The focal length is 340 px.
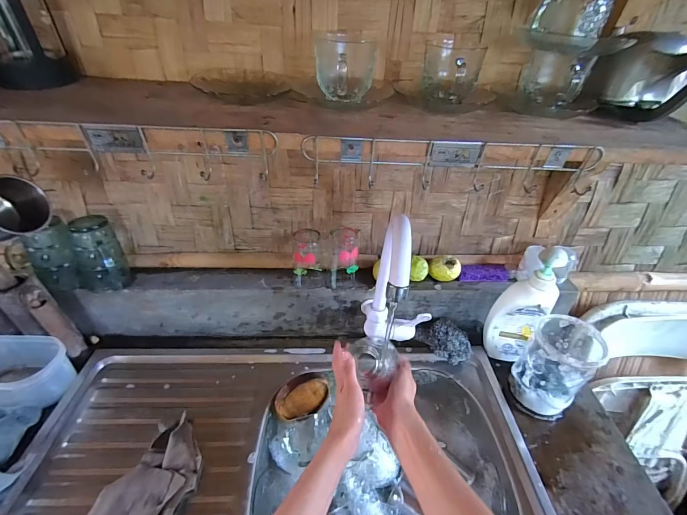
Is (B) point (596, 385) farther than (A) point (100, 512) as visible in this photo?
Yes

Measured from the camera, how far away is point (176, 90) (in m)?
0.49

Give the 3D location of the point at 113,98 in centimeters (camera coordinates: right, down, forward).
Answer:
(-30.3, -21.0, 44.5)

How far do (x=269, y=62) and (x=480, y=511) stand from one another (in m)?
0.63

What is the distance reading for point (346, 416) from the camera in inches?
15.92

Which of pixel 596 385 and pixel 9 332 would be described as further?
pixel 596 385

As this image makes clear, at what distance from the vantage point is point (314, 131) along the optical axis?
382mm

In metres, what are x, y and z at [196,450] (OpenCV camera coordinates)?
(-0.219, 0.286, 0.503)

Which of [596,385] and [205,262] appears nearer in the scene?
[205,262]

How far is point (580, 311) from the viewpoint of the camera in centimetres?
74.4

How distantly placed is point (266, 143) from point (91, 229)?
39.4 centimetres

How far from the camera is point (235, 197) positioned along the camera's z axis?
630 millimetres

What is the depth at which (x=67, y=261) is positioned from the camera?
0.60 metres

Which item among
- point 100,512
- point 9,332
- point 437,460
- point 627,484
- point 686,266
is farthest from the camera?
point 686,266

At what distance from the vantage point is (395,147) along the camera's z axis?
0.40 metres

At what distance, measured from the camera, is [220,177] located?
609 millimetres

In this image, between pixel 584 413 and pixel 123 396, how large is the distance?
78.6 centimetres

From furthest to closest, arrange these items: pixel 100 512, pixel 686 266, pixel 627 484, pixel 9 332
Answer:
1. pixel 686 266
2. pixel 9 332
3. pixel 627 484
4. pixel 100 512

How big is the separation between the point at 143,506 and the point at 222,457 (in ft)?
0.36

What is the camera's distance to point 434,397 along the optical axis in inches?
25.35

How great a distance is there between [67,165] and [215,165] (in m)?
0.26

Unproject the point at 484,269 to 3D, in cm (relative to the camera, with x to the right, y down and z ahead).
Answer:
(27.9, 2.3, 66.5)

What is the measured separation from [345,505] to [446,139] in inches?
21.27
